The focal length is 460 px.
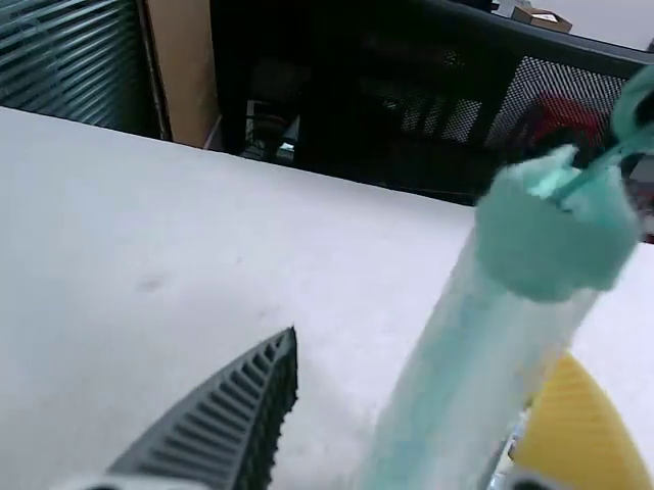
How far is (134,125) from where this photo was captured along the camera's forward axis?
1.099 meters

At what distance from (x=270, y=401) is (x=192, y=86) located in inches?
49.82

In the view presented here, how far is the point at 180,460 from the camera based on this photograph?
0.083m

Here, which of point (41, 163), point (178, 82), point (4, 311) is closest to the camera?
point (4, 311)

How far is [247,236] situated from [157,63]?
0.747m

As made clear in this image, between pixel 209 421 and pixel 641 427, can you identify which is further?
pixel 641 427

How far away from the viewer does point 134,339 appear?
0.328m

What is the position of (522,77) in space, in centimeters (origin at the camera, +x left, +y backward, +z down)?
(-22.7, -53.8, -19.6)

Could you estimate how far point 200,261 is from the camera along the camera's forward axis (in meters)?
0.398

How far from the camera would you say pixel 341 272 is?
42.1 centimetres

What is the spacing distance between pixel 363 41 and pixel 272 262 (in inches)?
12.31

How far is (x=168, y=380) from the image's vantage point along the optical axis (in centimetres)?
30.8

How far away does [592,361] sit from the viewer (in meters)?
0.384

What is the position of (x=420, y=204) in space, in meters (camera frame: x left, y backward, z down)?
(-0.108, -0.536, -0.047)

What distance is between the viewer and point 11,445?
10.20 inches

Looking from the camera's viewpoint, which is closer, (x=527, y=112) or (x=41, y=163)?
(x=41, y=163)

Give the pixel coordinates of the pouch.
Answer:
(479, 347)

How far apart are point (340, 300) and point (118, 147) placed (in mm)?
307
